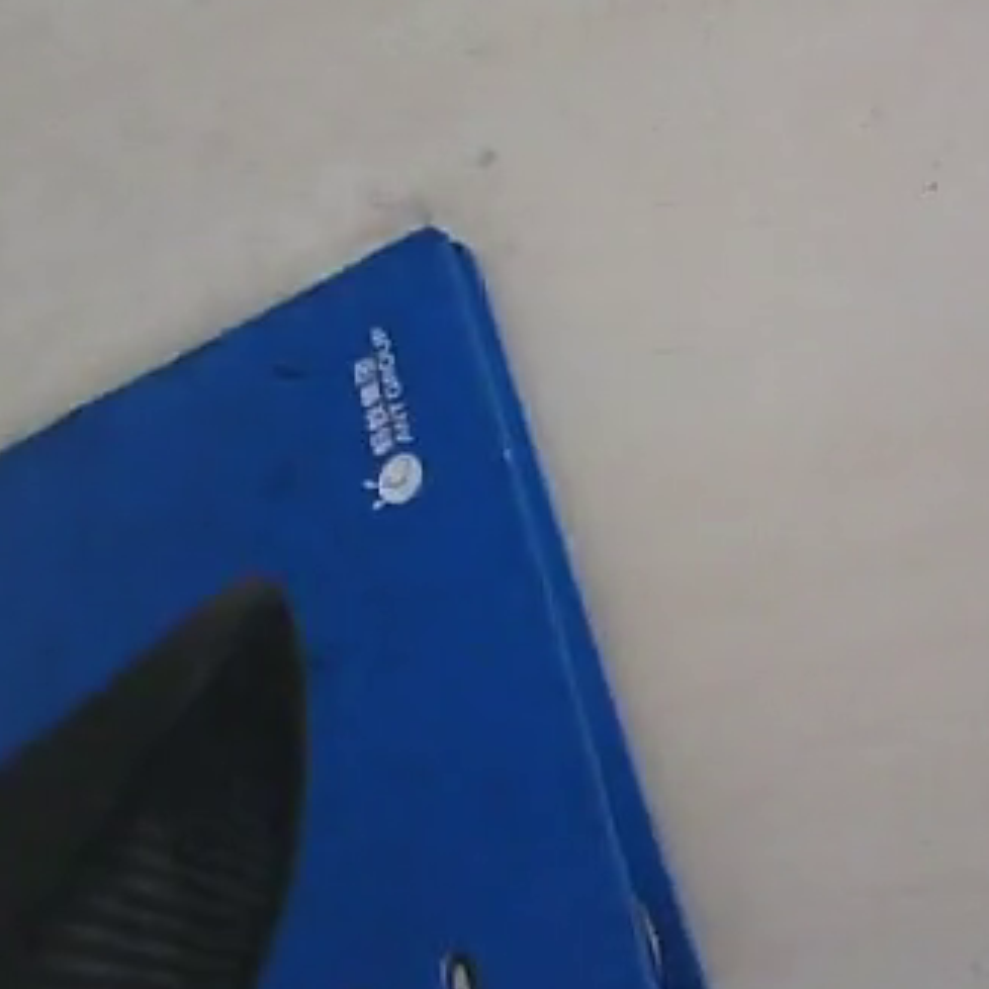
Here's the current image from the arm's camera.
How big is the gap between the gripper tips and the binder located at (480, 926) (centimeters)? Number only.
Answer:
14.3
